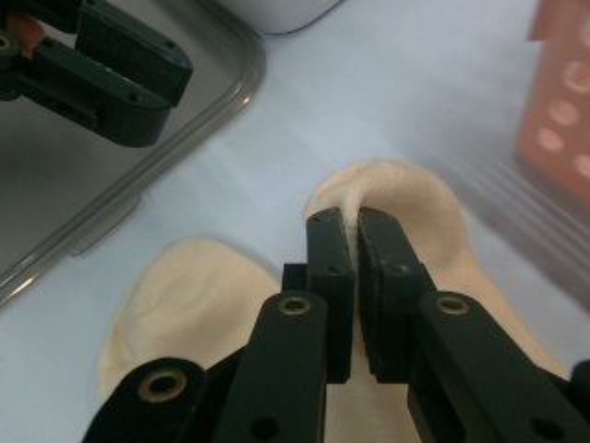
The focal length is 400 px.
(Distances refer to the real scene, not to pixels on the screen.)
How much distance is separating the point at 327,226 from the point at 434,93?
0.377 feet

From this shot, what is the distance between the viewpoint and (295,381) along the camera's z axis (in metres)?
0.05

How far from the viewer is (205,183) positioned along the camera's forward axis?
191 mm

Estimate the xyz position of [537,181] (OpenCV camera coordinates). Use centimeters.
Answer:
(9.3, -1.5, 14.9)

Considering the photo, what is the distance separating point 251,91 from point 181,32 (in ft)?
0.23

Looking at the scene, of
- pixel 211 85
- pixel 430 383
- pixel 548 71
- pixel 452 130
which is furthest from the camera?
pixel 211 85

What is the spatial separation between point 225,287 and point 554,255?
121 millimetres

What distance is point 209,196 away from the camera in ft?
0.61

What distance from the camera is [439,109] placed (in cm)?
17.3

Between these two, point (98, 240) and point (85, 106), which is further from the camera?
point (98, 240)

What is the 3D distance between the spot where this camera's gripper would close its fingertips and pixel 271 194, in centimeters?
7.4

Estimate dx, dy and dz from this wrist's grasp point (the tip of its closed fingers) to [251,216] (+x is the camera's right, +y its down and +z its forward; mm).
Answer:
(-33, -8, 65)

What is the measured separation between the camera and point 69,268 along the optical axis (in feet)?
0.63

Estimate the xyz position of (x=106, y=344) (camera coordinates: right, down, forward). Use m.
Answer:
(-0.078, 0.051, 0.169)

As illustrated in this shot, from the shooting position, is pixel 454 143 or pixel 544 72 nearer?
pixel 544 72

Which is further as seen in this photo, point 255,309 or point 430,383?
point 255,309

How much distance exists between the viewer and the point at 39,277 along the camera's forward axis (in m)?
0.20

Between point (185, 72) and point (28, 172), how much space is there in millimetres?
130

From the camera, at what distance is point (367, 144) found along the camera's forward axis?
17.6 centimetres

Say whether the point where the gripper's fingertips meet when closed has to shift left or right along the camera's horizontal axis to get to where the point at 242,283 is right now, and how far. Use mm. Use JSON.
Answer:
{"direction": "left", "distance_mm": 35}

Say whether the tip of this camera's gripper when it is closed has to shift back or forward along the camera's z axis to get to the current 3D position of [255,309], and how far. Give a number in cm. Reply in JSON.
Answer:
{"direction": "forward", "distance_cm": 4.1}

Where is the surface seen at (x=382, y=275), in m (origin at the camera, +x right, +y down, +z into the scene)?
(0.017, 0.010, 0.076)

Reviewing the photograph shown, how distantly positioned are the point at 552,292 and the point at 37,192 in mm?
240

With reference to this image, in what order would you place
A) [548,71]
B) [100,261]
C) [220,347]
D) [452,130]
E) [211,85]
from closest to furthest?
1. [548,71]
2. [220,347]
3. [452,130]
4. [100,261]
5. [211,85]

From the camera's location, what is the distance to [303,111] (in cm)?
19.2

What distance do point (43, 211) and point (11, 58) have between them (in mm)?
111

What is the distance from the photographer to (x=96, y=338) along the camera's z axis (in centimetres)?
17.4
